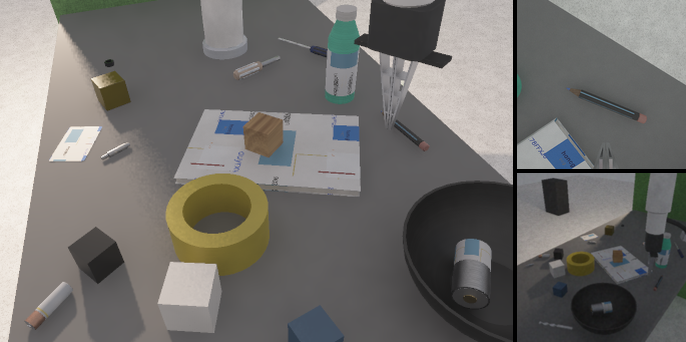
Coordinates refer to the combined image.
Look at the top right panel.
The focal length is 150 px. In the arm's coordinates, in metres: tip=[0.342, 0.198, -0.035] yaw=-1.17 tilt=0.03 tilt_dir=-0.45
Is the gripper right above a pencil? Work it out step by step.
Pencil: pixel (609, 105)
Spot straight below the gripper: (605, 132)
Offset right in the picture ≈ 0.005 m
Offset up in the picture ≈ 0.040 m
Picture right, in the arm's axes = (cos(yaw), sin(yaw)) = (cos(-1.17), sin(-1.17)) = (0.390, -0.921)
Picture up, in the arm's axes = (-sin(yaw), cos(yaw)) = (0.921, 0.390)
Move = offset right * picture right + offset up * picture up = 0.005 * (0.390, -0.921) + 0.040 * (0.921, 0.390) = (0.039, 0.011) m
Target = tip + move = (0.342, 0.198) + (0.039, 0.011) = (0.381, 0.209) m
Length of the move = sqrt(0.039^2 + 0.011^2) = 0.041 m
Lined up (within 0.02 m)? 0.041 >= 0.02, so no
